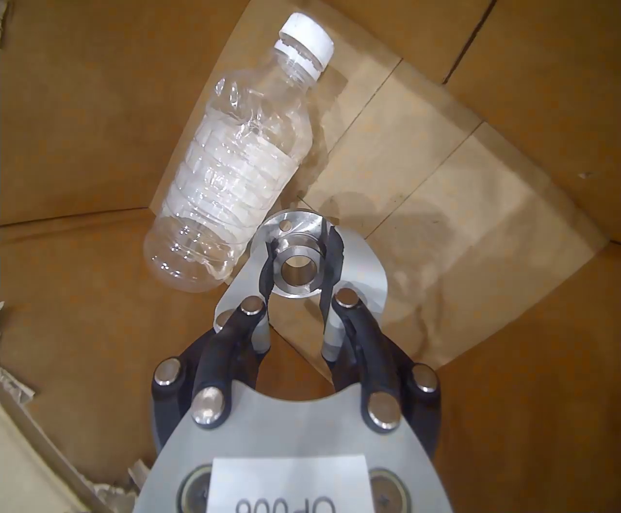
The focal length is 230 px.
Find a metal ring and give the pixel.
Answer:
[296,222]

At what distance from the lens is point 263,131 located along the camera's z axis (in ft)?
0.460

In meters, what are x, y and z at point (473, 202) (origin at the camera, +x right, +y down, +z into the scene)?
(0.104, -0.029, 0.136)

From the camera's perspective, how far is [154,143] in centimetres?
17.9

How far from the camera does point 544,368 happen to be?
0.374ft

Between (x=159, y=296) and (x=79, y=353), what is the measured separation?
0.062 metres

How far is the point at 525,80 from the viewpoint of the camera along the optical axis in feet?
0.262

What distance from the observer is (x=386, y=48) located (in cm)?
13.1

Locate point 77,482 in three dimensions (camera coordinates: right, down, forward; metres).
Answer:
(-0.099, 0.103, 0.088)

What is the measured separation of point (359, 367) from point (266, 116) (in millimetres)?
138

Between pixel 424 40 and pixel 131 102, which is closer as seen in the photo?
pixel 424 40

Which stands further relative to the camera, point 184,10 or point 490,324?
point 490,324

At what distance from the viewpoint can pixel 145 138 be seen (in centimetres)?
17.0

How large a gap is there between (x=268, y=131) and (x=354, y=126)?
0.182 feet

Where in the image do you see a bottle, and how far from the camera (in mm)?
[233, 160], 145 mm

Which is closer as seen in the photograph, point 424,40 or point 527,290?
point 424,40

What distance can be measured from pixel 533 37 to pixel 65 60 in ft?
0.650

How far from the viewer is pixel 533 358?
0.122m

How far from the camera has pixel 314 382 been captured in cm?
20.9
